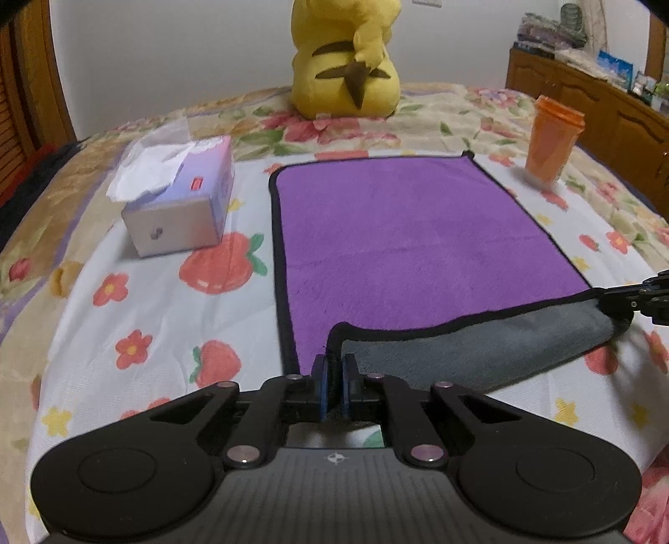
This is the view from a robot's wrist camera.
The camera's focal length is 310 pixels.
(1) Point to the tissue box, then give the depth in mm.
Solution: (x=180, y=205), 228 mm
(2) Any orange cup in view?
Solution: Yes.
(3) Depth to the purple towel @ (x=410, y=234), please. I need it in mm.
Solution: 272 mm.
(4) Where in the image can you see a yellow plush toy?
Solution: (x=347, y=63)
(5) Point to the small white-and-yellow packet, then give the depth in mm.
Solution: I can't answer that: there isn't a small white-and-yellow packet in the photo.
